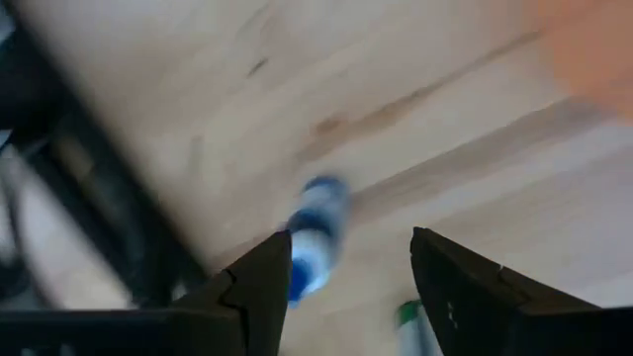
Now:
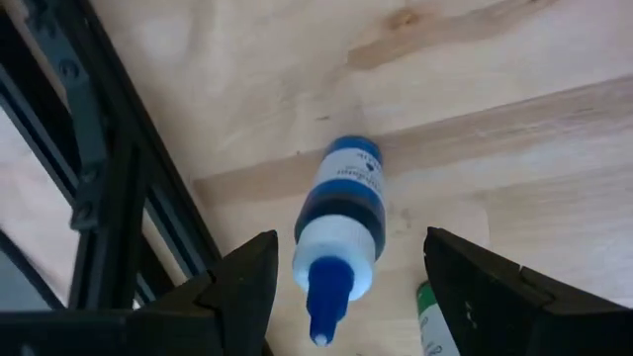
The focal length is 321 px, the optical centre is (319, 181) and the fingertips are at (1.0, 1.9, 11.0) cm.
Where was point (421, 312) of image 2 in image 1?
[398, 329]
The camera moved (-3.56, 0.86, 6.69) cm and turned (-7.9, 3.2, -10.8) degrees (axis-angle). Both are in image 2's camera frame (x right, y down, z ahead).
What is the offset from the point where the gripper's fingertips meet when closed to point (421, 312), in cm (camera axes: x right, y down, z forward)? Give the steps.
In image 1: (398, 329)
Lens distortion: small
Corrected for the turn = (398, 329) rotated by (7.9, -3.2, 10.8) degrees = (352, 287)
Shift in x = 352 − 421 = -69 px
Pixels from centre = 352 − 319 = 33 px
Depth = (focal length × move right − pixels from centre × move ahead) / shift = (321 × (-3.56) − 33 × 6.69) / (-69) = (-1142.76 − 220.77) / (-69) = -1363.53 / (-69) = 19.8 cm
Right of the camera ≈ 6.3 cm
Down from the camera ≈ 8.2 cm
Offset = (right, down, depth) − fingertips = (6.3, 8.2, 19.8) − (1.0, 1.9, 11.0) = (5.3, 6.3, 8.8) cm
Between the fingers? no
